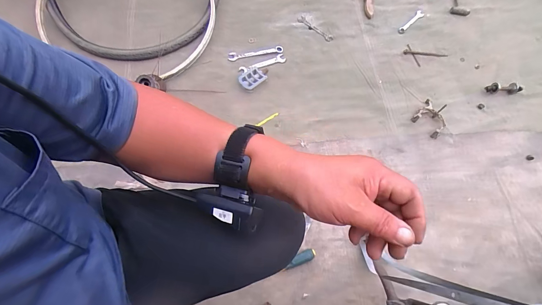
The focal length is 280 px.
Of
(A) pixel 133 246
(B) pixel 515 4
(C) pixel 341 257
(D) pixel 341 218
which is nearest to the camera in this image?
(D) pixel 341 218

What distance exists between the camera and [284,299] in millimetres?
774

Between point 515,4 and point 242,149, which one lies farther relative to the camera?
point 515,4

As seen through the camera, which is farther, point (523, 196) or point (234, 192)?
point (523, 196)

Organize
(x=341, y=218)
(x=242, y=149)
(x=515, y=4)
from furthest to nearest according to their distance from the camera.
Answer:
(x=515, y=4), (x=242, y=149), (x=341, y=218)

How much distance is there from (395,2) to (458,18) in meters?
0.246

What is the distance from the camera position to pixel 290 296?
778mm

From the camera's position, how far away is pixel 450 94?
39.96 inches

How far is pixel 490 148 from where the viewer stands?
0.950 m

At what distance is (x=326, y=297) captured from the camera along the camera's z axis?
0.781 metres

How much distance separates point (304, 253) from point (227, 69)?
2.187ft

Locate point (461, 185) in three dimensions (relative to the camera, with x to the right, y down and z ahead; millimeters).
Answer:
(604, 103, 901)

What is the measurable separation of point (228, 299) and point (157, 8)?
1.044 meters

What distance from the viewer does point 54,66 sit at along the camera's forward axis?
23.8cm

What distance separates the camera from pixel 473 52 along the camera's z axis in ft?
3.453

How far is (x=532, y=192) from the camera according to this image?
90.7 cm

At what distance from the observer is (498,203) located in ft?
2.919

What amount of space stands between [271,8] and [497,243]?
1.149 metres

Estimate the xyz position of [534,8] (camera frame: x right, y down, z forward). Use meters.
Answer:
(1.061, -0.579, 1.145)

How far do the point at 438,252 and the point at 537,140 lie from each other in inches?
21.00

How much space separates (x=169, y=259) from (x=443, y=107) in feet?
3.151

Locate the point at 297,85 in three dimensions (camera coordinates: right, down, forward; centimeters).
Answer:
(9.4, -23.9, 101.8)
